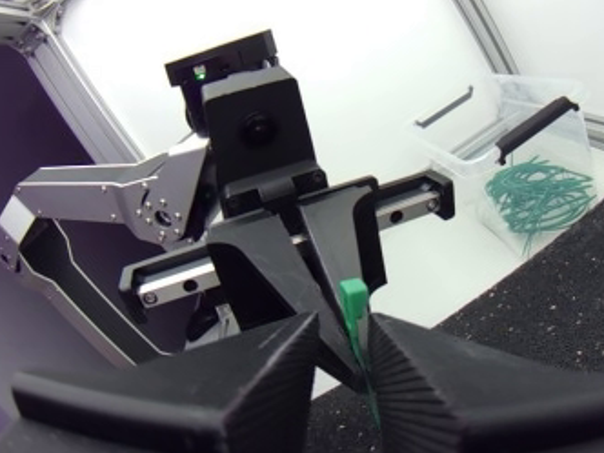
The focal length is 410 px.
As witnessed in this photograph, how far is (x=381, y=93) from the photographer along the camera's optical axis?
75.9 cm

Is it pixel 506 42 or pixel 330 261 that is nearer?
pixel 330 261

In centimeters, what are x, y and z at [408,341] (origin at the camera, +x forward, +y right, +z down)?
(7.2, 1.9, 2.1)

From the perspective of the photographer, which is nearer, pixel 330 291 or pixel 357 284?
pixel 357 284

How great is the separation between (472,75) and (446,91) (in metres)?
0.067

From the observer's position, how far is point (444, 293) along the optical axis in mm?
540

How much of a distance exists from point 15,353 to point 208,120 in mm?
1441

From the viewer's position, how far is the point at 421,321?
0.528m

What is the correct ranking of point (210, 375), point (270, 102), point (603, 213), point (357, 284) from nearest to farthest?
point (210, 375)
point (357, 284)
point (270, 102)
point (603, 213)

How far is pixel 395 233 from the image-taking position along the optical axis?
2.497ft

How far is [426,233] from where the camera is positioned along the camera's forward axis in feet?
2.270

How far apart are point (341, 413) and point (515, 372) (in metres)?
0.464

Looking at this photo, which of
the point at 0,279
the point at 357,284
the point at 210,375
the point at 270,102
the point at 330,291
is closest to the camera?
the point at 210,375

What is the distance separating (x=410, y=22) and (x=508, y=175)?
429 mm

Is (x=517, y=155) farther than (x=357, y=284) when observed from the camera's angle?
Yes

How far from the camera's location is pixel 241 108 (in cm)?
17.6

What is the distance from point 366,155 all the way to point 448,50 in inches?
10.75

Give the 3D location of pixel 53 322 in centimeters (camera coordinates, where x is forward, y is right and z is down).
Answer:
(127.3, -90.3, 34.9)

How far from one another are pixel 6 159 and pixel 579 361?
1700mm

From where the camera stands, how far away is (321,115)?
2.525 ft

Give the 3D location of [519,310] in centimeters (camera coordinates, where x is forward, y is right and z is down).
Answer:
(41.0, 24.0, 9.6)

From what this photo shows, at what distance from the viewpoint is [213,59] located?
215 millimetres

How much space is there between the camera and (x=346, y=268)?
0.452 feet
